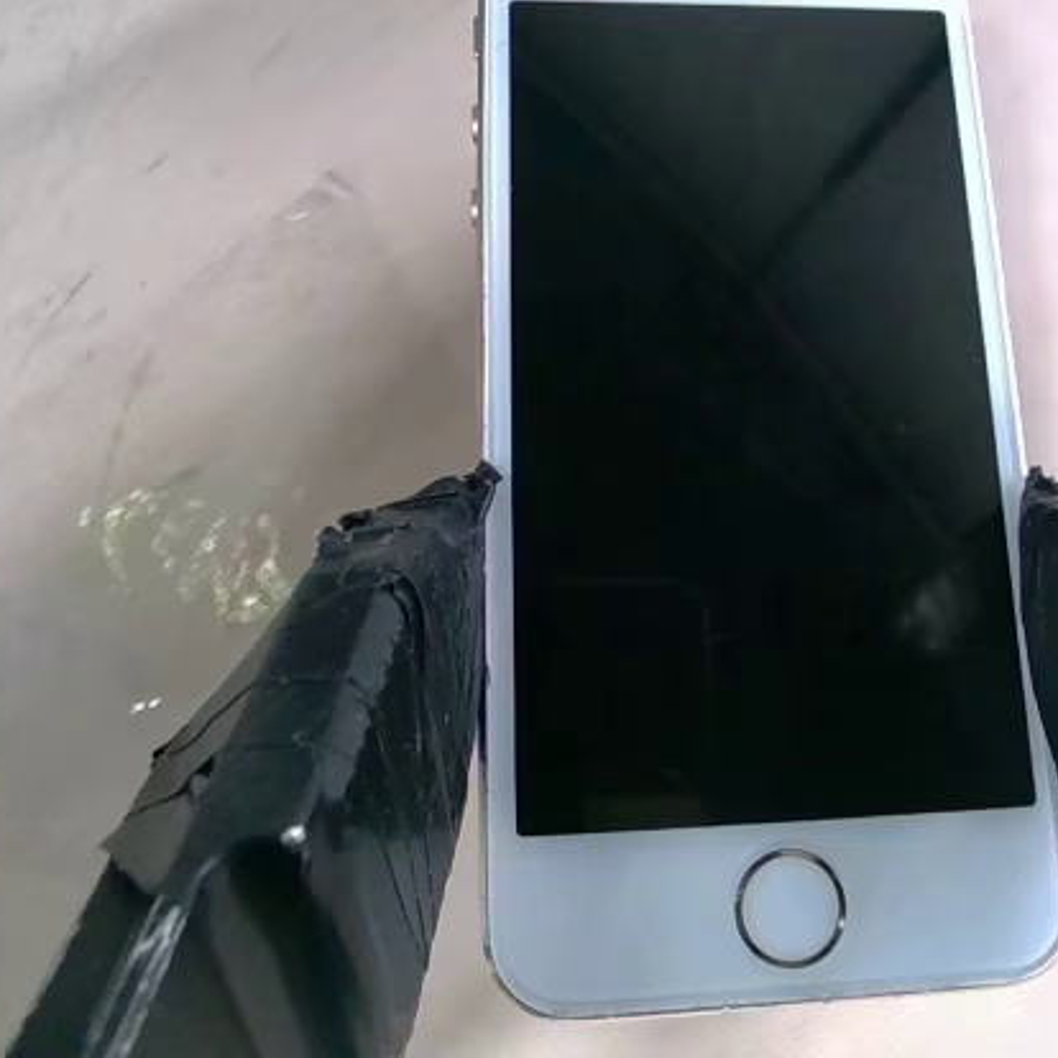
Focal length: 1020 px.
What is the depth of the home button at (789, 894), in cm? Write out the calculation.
Physical size ≈ 1.0 cm
Endpoints: (789, 849), (789, 967)
Size in the image = 967 - 849 = 118 px
Distance from the camera = focal length · physical size / size in the image = 1020 · 1.0 / 118 = 8.6 cm
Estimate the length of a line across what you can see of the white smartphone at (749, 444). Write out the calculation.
Physical size ≈ 5.4 cm
Endpoints: (488, 452), (1019, 437)
Size in the image = √((1019 - 488)² + (452 - 437)²) = 531 px
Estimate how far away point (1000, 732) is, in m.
0.095
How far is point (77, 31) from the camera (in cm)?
14.6
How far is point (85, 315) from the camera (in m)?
0.132
